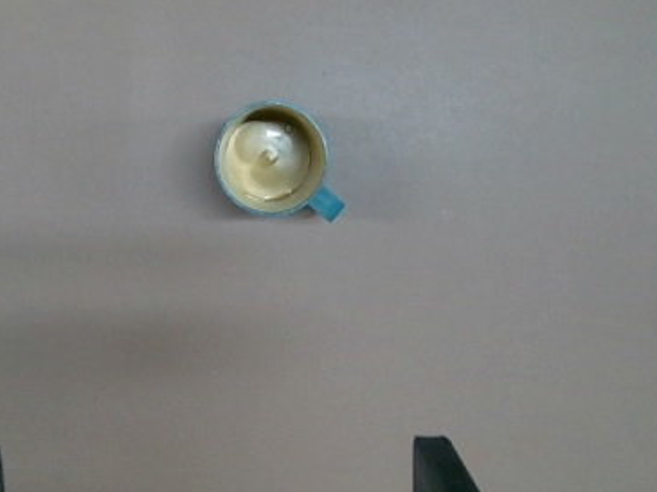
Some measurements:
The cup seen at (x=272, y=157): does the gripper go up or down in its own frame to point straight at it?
up

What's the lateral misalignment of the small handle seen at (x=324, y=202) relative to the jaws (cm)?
right by 7.1 cm

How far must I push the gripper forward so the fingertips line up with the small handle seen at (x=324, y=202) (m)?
0.404 m

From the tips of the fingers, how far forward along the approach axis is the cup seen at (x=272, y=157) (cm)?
42.0 cm

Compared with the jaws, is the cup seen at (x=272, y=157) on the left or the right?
right

